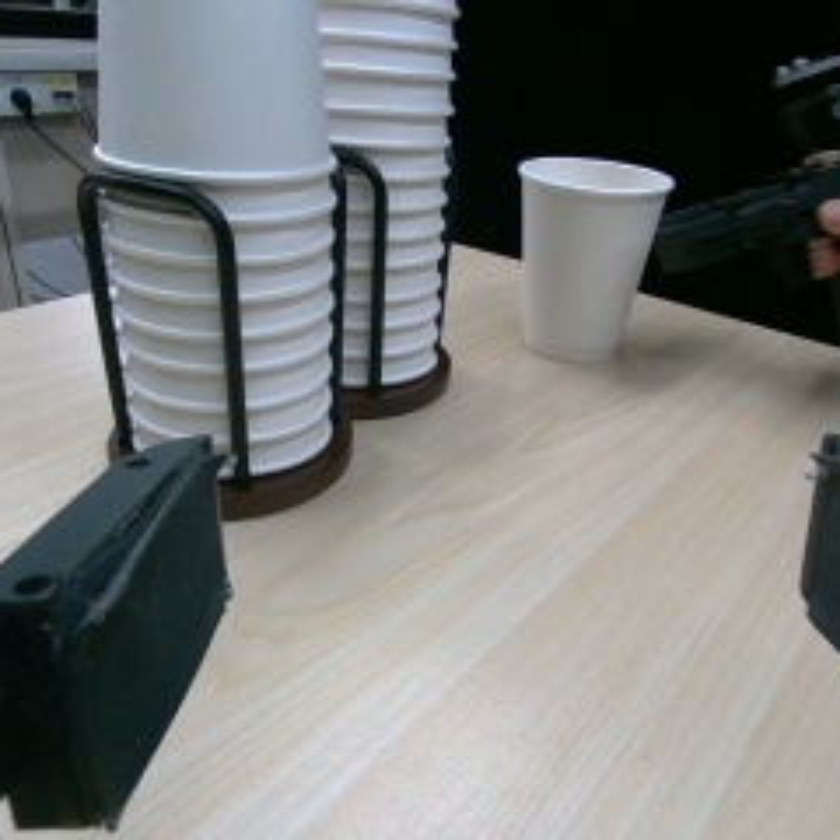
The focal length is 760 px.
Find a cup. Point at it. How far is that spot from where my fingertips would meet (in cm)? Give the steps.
Where the fingertips would meet: pixel (519, 471), depth ~ 11.4 cm
Cup: pixel (593, 201), depth ~ 40.8 cm
Ahead = object depth - fingertip depth = 40.8 - 11.4 = 29.4 cm
Right of the fingertips ~ 6.5 cm
Down from the fingertips ~ -12.6 cm
Distance = sqrt(ahead**2 + right**2 + down**2) = sqrt(29.4**2 + 6.5**2 + (-12.6)**2) = 32.6 cm
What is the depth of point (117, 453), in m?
0.319
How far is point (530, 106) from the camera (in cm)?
74.5
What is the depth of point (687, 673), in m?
0.250
